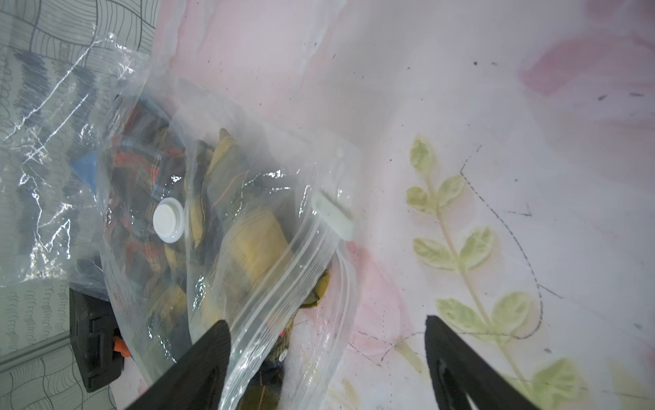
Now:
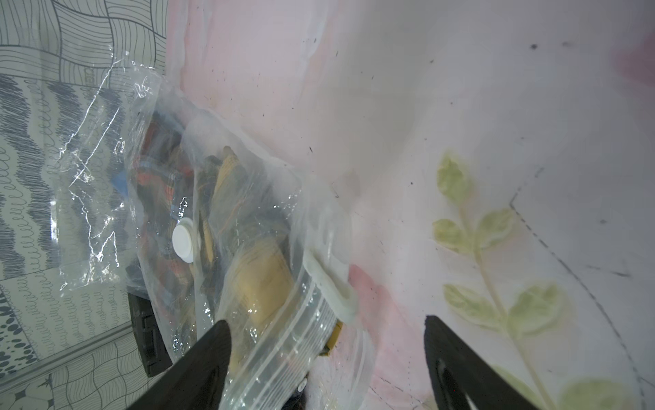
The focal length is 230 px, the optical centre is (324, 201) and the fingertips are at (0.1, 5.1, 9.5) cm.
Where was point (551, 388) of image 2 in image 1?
[487, 306]
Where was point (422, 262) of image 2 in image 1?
[397, 223]
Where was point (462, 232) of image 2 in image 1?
[428, 195]
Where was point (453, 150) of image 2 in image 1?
[422, 134]
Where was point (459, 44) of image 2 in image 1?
[427, 57]
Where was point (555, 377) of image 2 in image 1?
[490, 298]
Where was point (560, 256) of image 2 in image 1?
[492, 206]
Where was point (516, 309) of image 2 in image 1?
[464, 251]
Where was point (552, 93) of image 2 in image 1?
[486, 95]
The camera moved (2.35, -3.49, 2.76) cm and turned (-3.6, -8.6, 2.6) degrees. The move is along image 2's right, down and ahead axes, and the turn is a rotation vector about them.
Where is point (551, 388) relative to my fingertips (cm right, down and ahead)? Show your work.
Same point in image 1: (487, 306)
Lens distortion: small
With the camera's turn undone = (487, 306) rotated by (3.6, 8.6, -2.6) degrees = (545, 292)
Disparity in y = 292 - 388 = -96 px
Pixels from centre = 292 - 201 = 91 px
Depth = (focal length × move down - pixels from centre × move ahead) / disparity = (230 × (-3.49) - 91 × 2.76) / (-96) = (-802.7 - 251.16) / (-96) = -1053.86 / (-96) = 11.0 cm
Right of the camera ≈ 10.9 cm
Down from the camera ≈ 8.4 cm
From the fingertips = (right, down, depth) - fingertips = (10.9, 8.4, 11.0) - (0.1, 5.1, 9.5) = (10.8, 3.3, 1.5) cm
Between the fingers? no
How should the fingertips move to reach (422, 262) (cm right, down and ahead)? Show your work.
Same point in image 1: (397, 223)
Lens distortion: small
With the camera's turn undone = (397, 223) rotated by (3.6, 8.6, -2.6) degrees = (438, 205)
Disparity in y = 205 - 262 = -57 px
Pixels from centre = 205 - 201 = 4 px
Depth = (focal length × move down - pixels from centre × move ahead) / disparity = (230 × (-3.49) - 4 × 2.76) / (-57) = (-802.7 - 11.04) / (-57) = -813.74 / (-57) = 14.3 cm
Right of the camera ≈ 6.2 cm
Down from the camera ≈ 3.5 cm
From the fingertips = (right, down, depth) - fingertips = (6.2, 3.5, 14.3) - (0.1, 5.1, 9.5) = (6.1, -1.6, 4.8) cm
Between the fingers? no
